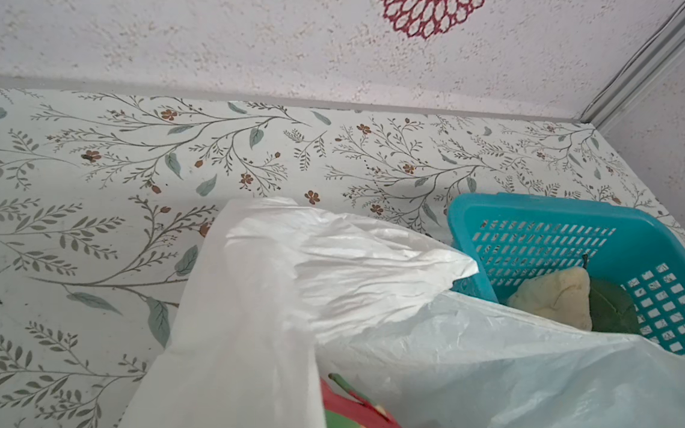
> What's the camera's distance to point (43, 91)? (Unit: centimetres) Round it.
about 38 centimetres
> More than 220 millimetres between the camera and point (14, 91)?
yes
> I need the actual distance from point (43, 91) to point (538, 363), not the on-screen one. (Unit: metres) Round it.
about 0.48 metres
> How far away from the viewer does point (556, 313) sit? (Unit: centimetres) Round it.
about 36 centimetres
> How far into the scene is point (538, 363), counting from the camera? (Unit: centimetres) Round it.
about 24 centimetres
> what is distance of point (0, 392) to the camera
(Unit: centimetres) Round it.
about 24 centimetres
